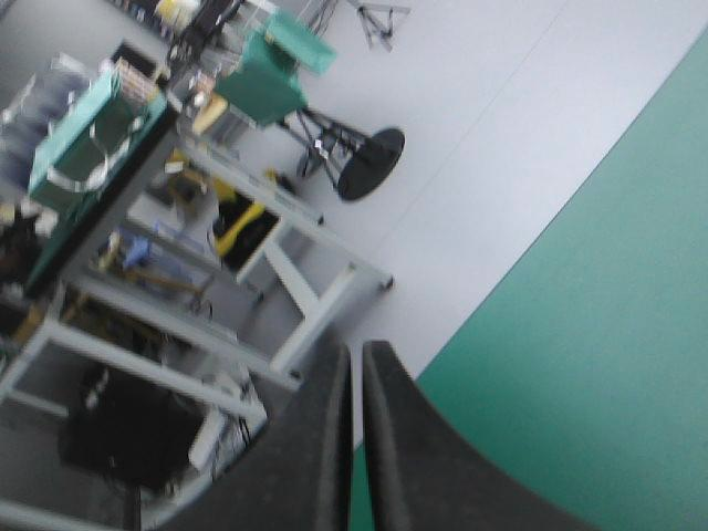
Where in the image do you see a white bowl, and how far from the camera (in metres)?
I can't spot any white bowl.
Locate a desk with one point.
(x=597, y=331)
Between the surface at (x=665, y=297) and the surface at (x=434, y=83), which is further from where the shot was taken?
the surface at (x=434, y=83)
